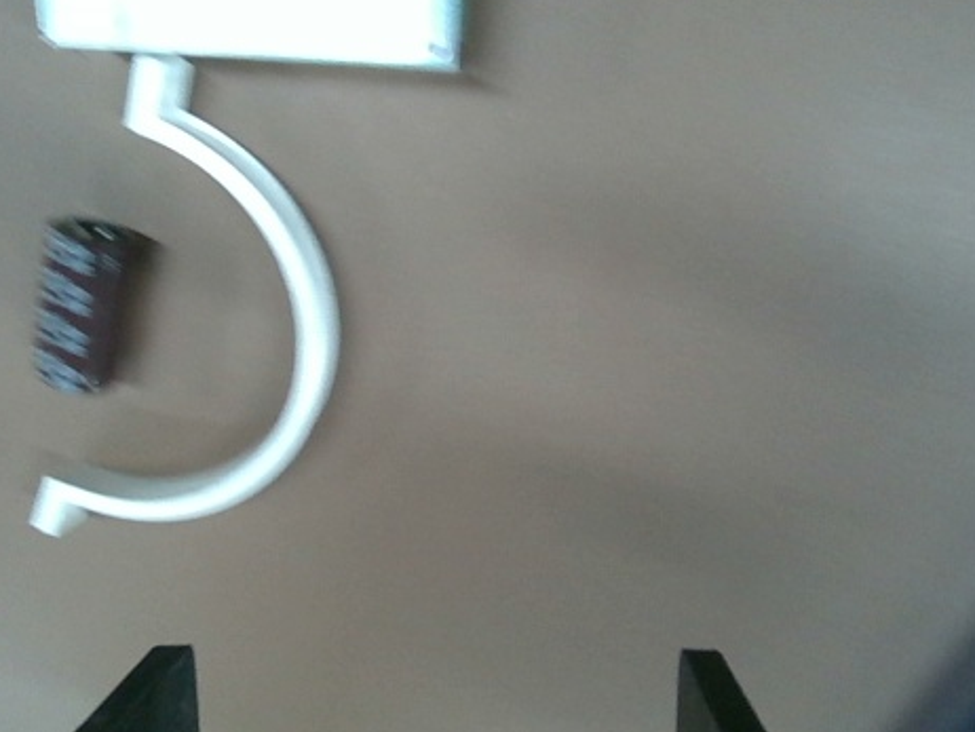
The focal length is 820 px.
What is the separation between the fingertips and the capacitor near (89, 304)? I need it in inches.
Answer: 8.3 in
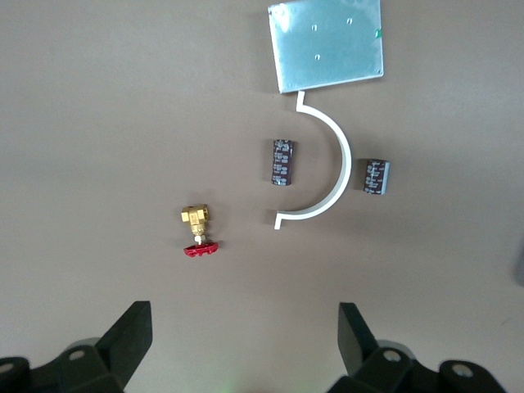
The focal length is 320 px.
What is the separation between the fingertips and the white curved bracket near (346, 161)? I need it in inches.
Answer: 12.7 in
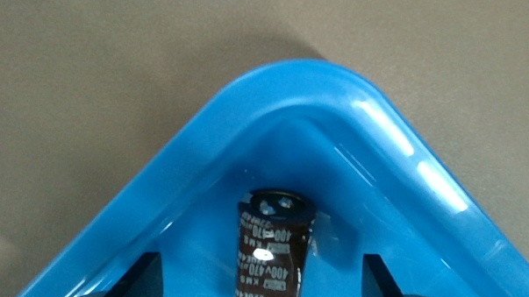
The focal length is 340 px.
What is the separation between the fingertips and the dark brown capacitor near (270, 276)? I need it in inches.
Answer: 1.8 in
